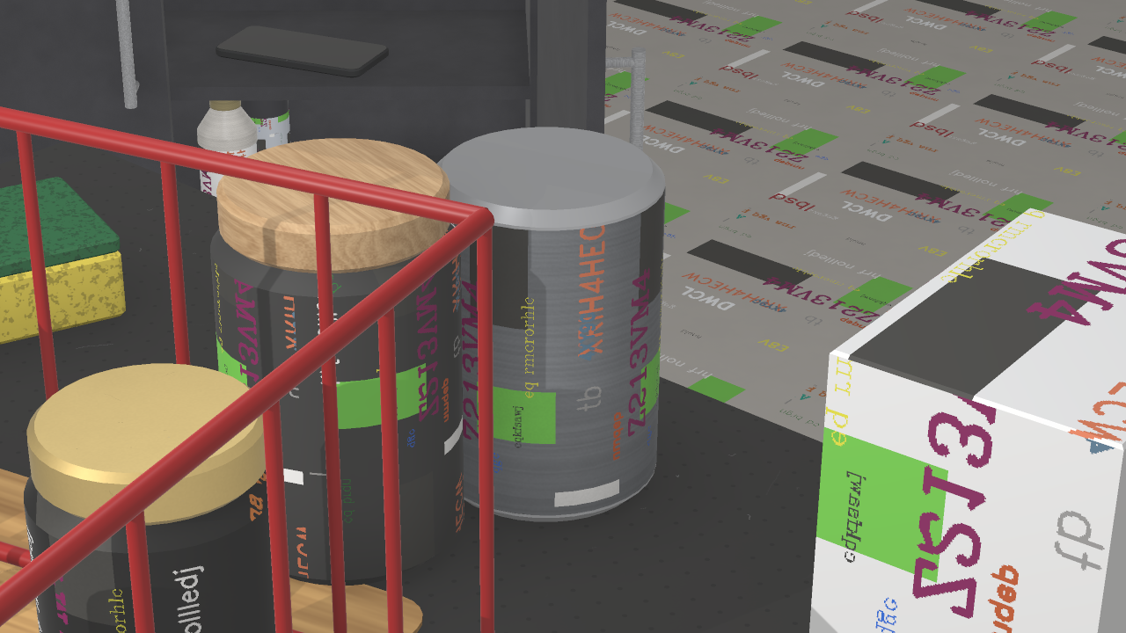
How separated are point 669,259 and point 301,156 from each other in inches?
71.70

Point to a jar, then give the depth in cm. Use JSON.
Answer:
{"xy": [287, 319], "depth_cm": 62.7}

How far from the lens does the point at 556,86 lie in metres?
1.882

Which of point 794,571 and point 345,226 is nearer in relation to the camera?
point 345,226

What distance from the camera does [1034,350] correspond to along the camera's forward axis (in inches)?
18.67

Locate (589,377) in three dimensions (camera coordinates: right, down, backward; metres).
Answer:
(0.008, 0.019, -0.684)

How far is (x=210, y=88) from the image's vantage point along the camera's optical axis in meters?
2.026

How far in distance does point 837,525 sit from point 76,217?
433 millimetres

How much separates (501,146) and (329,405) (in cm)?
14.0

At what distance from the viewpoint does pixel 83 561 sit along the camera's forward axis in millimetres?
539

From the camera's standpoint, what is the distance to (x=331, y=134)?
2279mm

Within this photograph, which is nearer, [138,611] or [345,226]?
[138,611]

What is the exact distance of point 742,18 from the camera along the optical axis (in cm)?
319.8

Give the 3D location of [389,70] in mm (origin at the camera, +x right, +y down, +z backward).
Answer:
(-163, -231, -2068)

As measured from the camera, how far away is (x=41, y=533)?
54.5cm

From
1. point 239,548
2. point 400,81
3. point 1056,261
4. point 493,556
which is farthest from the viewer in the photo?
point 400,81

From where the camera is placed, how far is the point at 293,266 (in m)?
0.622

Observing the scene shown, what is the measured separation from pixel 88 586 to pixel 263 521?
46 mm
